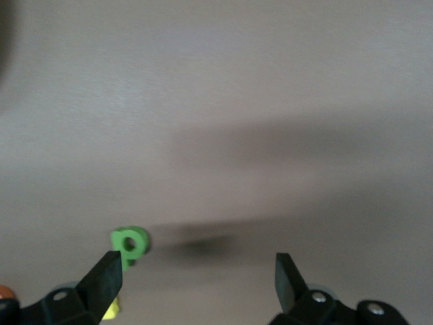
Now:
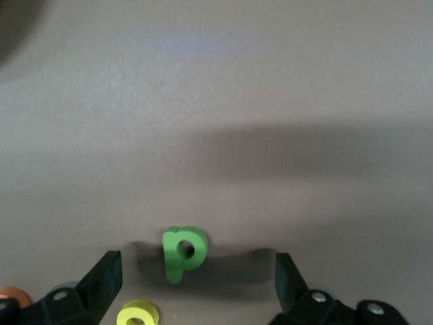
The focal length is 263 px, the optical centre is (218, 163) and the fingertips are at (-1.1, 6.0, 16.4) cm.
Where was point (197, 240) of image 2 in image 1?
[138, 237]
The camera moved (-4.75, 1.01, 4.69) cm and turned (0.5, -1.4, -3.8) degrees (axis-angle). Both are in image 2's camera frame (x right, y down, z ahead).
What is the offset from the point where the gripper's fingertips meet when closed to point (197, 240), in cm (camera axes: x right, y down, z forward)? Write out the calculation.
In image 1: (138, 237)
Lens distortion: small
Without the rotation = (138, 237) rotated by (-0.5, 1.4, 3.8) degrees = (140, 234)
Parallax in x = 140 - 197 = -57 px
Pixels from centre = 140 - 218 = -78 px
Depth = (focal length * move right - pixels from centre * move ahead) / parallax = (263 * (-4.75) - (-78) * 4.69) / (-57) = (-1249.25 - (-365.82)) / (-57) = -883.43 / (-57) = 15.5 cm
Right of the camera = (x - centre x) * depth / focal length = (197 - 218) * 15.5 / 263 = -1.2 cm
Down from the camera = (y - centre y) * depth / focal length = (240 - 163) * 15.5 / 263 = 4.5 cm
Offset = (right, down, depth) - fingertips = (-1.2, 4.5, 15.5) - (-1.1, 6.0, 16.4) = (-0.1, -1.5, -0.9) cm
If I closed now, would that point be between the fingertips? maybe
